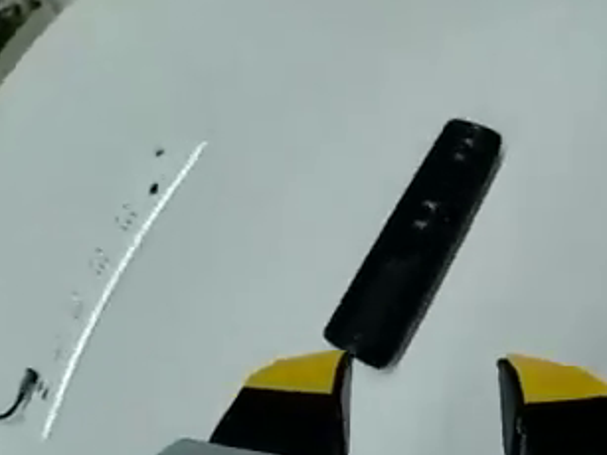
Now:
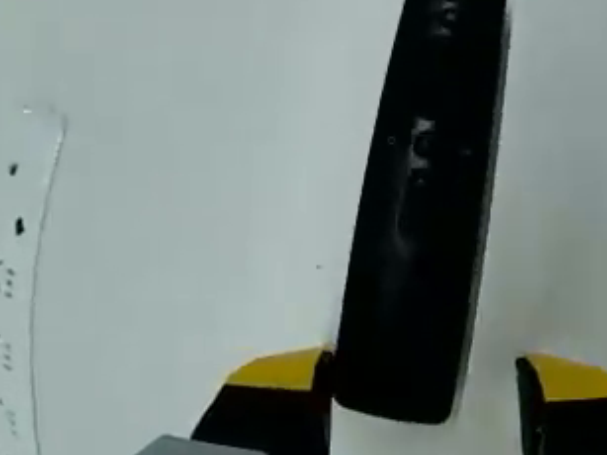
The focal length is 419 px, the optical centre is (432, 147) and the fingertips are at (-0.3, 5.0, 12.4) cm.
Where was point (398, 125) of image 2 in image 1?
[414, 202]
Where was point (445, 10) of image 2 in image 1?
[464, 144]
